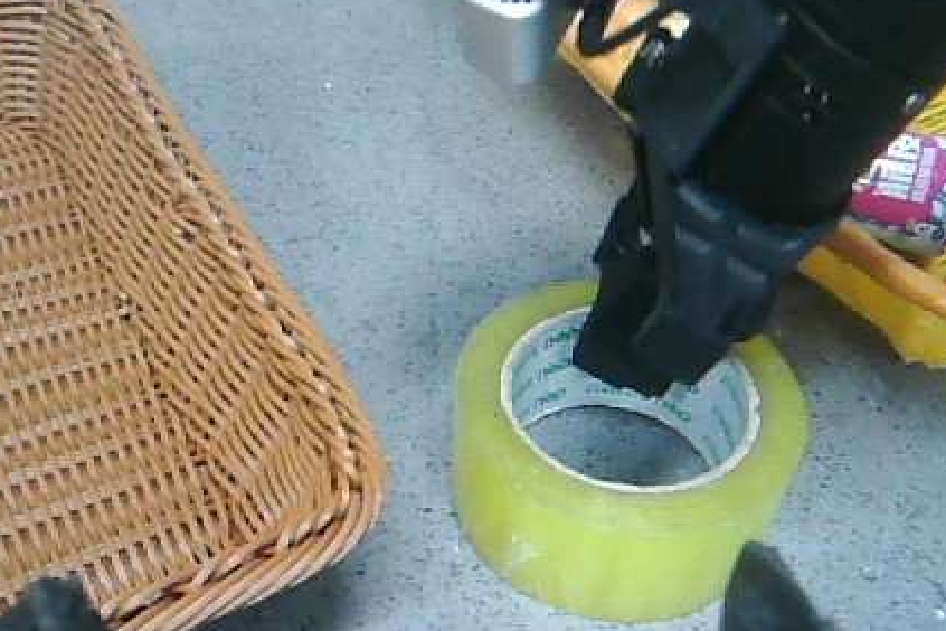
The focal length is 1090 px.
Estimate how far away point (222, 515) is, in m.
0.35
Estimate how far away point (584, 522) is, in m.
0.31
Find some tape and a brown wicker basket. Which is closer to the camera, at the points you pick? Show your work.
Tape: at (616, 551), depth ≈ 31.9 cm
Brown wicker basket: at (25, 354), depth ≈ 39.6 cm
Compare the depths: 31.9 < 39.6
Closer to the camera: tape
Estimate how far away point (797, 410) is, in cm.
34.4
